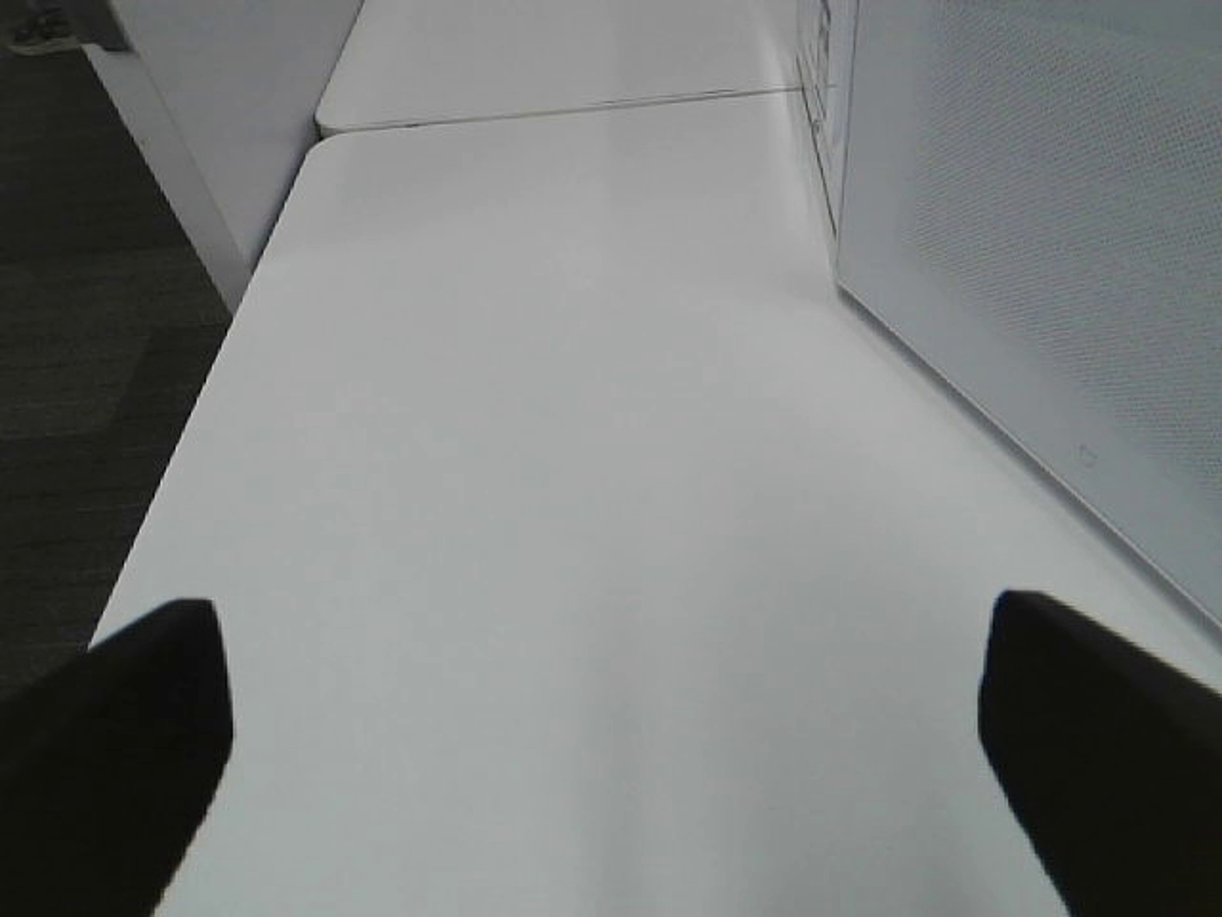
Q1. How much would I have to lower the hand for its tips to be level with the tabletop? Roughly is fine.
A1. roughly 243 mm

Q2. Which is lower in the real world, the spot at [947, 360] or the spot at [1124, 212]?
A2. the spot at [947, 360]

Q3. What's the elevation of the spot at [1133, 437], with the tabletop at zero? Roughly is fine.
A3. roughly 60 mm

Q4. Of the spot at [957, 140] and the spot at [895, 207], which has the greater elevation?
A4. the spot at [957, 140]

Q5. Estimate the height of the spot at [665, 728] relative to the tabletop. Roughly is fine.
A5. roughly 0 mm

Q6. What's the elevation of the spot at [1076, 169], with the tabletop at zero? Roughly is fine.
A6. roughly 149 mm

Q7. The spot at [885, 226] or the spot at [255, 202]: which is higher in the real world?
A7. the spot at [885, 226]

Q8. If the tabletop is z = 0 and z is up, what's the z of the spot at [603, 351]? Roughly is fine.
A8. roughly 0 mm

